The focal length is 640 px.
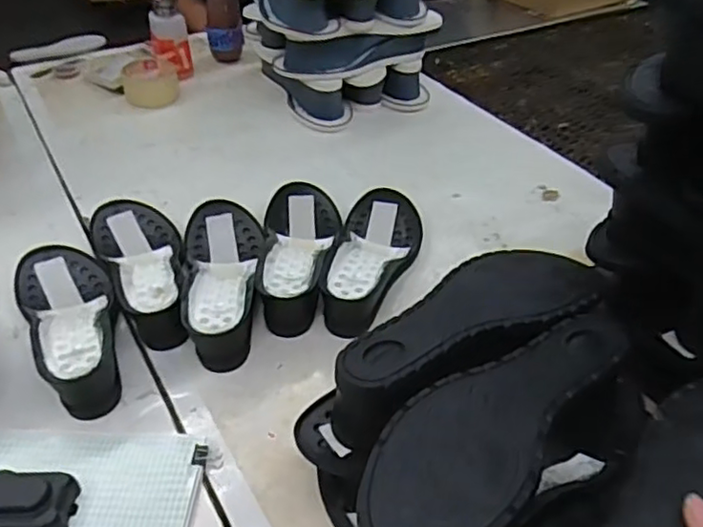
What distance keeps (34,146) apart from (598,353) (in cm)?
80.2

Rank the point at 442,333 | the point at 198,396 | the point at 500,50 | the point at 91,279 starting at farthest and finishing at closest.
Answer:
the point at 500,50, the point at 91,279, the point at 198,396, the point at 442,333

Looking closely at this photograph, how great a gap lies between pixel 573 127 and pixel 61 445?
3.011ft

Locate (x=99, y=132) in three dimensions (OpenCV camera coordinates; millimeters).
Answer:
(-368, -193, 944)

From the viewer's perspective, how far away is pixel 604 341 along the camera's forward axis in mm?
454

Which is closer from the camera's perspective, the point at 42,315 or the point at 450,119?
the point at 42,315

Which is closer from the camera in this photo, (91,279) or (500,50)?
(91,279)

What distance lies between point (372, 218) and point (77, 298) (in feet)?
1.120

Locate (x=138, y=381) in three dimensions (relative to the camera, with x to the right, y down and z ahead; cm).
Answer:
(-19.7, 10.9, 59.5)

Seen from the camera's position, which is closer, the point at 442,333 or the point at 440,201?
the point at 442,333

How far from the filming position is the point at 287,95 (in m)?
1.038

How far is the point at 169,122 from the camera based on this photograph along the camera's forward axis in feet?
3.167

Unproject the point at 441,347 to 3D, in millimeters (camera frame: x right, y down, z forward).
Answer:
(63, 58, 443)

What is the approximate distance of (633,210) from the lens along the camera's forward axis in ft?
1.737

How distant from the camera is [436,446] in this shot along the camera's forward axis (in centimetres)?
37.7

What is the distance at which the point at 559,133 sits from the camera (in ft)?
3.547

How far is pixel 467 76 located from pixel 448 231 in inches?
23.89

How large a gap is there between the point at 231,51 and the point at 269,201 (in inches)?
18.60

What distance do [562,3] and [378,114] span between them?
774 millimetres

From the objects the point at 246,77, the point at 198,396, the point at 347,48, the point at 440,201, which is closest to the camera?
the point at 198,396

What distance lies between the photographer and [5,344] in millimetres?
633

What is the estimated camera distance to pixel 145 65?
104.6 cm

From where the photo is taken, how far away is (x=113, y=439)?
545mm
